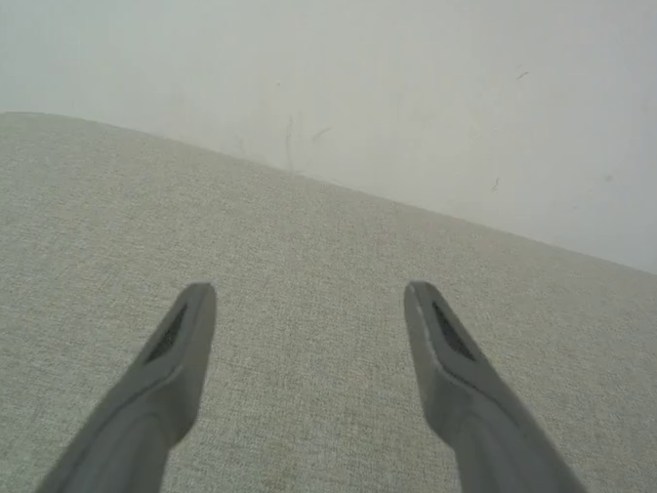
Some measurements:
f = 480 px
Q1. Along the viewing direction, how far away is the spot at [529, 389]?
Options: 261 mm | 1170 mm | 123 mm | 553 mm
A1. 261 mm

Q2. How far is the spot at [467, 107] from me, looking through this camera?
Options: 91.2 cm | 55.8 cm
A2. 55.8 cm

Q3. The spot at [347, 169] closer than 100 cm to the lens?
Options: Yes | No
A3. Yes

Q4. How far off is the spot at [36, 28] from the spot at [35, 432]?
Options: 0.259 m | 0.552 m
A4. 0.552 m

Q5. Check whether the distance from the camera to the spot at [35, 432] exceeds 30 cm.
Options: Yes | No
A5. No

